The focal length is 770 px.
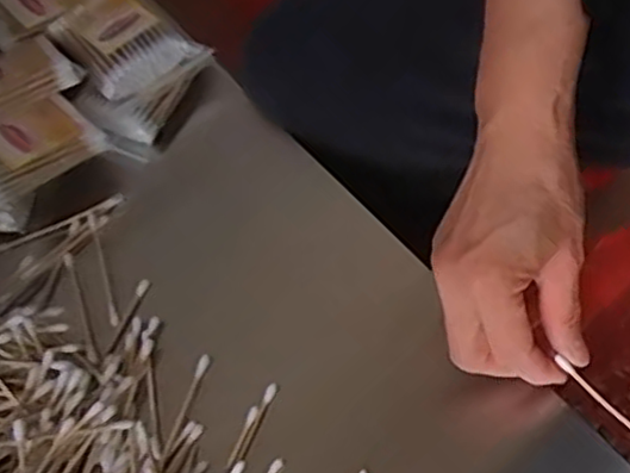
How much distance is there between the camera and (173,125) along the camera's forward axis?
1.708ft

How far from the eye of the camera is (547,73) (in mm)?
326

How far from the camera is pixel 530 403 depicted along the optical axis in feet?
1.373

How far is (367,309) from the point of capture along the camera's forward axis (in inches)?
22.24

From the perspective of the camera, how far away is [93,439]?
1.372ft

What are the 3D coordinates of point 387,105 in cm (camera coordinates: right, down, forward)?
(4.6, -7.7, 46.2)

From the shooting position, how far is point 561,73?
326 millimetres

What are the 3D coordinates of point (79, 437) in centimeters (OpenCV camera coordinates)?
(-11.1, 10.1, 41.8)

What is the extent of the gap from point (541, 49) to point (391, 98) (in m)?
0.145

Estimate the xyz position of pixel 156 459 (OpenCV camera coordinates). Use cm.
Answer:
(-7.5, 11.4, 41.7)

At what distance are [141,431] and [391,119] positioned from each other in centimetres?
22.0

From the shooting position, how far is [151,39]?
19.86 inches

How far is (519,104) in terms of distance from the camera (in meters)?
0.333

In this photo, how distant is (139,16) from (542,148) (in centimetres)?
29.2

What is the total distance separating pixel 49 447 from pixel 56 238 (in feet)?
0.449

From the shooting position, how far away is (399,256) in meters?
0.576
